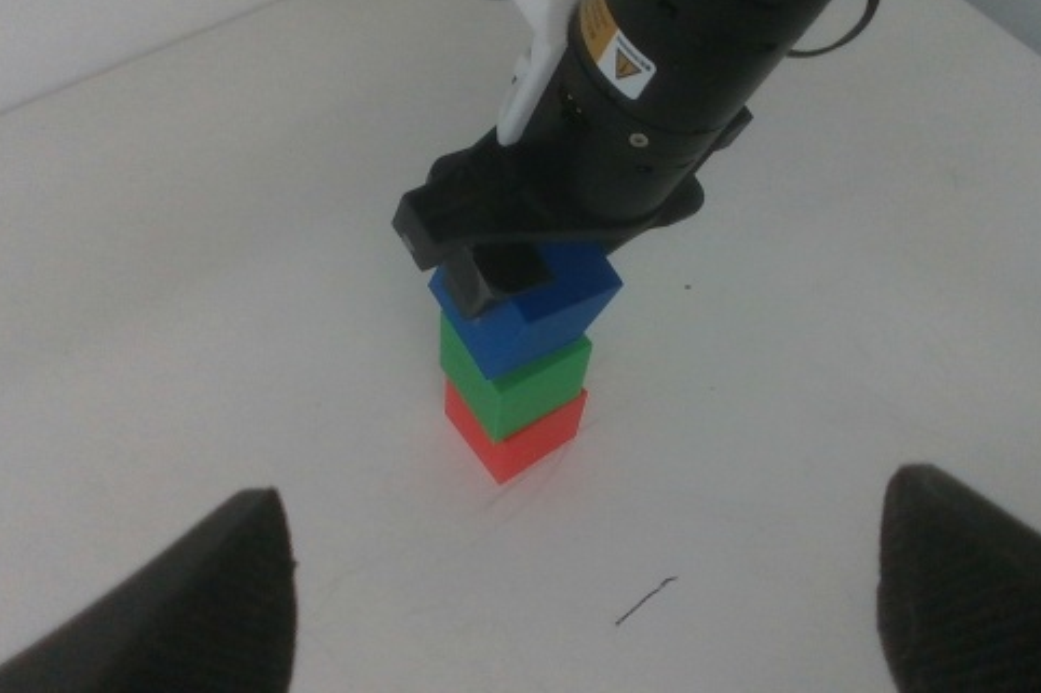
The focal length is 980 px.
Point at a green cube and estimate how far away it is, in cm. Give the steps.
Location: (512, 400)
Edge pixels: (448, 375), (576, 394)
Size in pixels = sqrt((576 - 448)^2 + (394 - 375)^2) = 129 px
Physical size ≈ 6.2 cm
Depth = focal length * physical size / size in pixels = 980 * 6.2 / 129 = 47.1 cm
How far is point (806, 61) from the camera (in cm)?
73.6
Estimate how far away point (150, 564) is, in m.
0.097
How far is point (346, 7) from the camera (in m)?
0.710
